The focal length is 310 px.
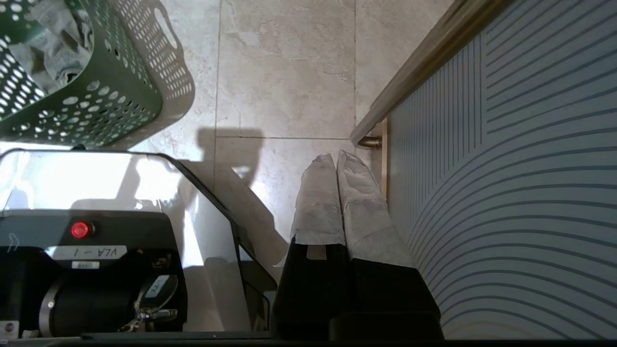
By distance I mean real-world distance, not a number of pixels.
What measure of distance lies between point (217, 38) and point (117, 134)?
0.318m

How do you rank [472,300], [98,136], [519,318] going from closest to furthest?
[519,318] → [472,300] → [98,136]

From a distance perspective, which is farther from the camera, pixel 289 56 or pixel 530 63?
pixel 289 56

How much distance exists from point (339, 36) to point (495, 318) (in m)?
0.668

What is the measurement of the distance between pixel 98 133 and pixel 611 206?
2.434ft

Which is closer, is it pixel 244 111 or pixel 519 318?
pixel 519 318

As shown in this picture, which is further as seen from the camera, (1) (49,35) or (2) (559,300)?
(1) (49,35)

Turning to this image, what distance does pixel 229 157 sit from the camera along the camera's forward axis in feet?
2.373

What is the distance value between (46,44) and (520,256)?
37.04 inches

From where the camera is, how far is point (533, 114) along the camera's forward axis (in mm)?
238

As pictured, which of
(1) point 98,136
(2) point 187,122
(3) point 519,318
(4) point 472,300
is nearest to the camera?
(3) point 519,318

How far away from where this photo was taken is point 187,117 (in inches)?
28.57

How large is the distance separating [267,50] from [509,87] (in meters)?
0.591

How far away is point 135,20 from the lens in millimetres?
739

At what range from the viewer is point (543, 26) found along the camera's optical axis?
0.230 meters

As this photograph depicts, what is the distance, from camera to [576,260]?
20.0 centimetres

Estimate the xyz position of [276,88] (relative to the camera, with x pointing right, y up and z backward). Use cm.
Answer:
(-7.3, 20.3, -73.6)

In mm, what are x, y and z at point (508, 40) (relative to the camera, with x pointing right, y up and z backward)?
(177, 117, -268)

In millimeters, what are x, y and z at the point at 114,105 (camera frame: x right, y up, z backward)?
(-341, 121, -542)

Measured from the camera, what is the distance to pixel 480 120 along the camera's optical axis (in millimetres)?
308

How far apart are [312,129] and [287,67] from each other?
0.162m

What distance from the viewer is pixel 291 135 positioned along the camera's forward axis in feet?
2.397

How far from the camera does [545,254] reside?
0.225 m
